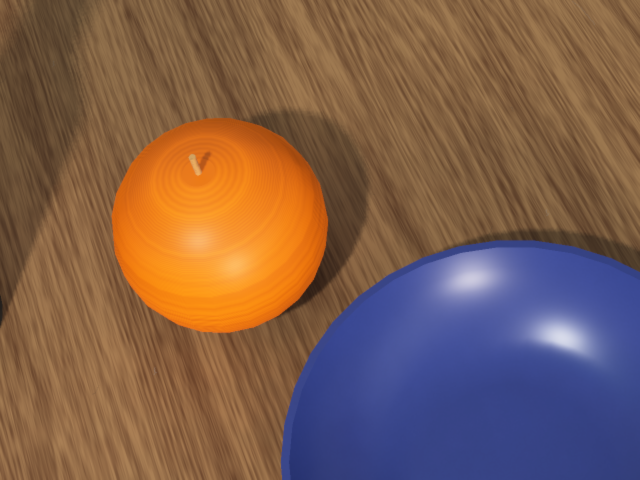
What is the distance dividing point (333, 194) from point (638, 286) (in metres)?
0.138

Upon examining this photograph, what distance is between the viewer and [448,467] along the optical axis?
1.392 feet

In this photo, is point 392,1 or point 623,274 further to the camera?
point 392,1

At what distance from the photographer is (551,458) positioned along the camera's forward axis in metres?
0.421

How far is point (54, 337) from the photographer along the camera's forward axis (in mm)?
478

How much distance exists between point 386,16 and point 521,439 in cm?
21.6

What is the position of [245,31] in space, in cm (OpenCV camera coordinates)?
(-3.6, -10.0, 54.5)

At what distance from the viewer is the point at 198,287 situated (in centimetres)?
41.4

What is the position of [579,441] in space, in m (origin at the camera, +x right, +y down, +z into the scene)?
(0.096, 0.075, 0.422)

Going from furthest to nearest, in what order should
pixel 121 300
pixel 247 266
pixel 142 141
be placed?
pixel 142 141, pixel 121 300, pixel 247 266

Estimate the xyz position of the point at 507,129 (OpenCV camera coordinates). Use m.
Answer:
(0.082, -0.048, 0.498)

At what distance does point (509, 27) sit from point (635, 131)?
0.259ft

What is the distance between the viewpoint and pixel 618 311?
42.8 cm

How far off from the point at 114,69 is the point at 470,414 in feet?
0.791

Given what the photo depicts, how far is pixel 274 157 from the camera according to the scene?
424 millimetres

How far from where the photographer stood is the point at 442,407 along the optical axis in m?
0.436

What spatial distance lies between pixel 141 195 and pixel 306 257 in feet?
0.214

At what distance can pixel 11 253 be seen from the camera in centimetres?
50.1

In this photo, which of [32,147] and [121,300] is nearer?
[121,300]

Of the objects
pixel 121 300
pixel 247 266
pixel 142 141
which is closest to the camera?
pixel 247 266

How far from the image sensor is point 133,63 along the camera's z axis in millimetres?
544

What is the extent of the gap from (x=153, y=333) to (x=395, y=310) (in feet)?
0.343

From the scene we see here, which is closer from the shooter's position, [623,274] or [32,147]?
[623,274]
